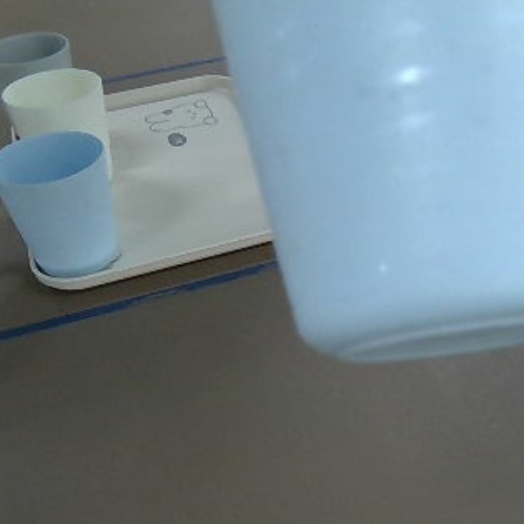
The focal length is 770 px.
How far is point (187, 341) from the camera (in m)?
0.496
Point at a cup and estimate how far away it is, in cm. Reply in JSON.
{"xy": [59, 232], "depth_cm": 51.8}
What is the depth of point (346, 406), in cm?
44.5
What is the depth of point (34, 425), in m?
0.449
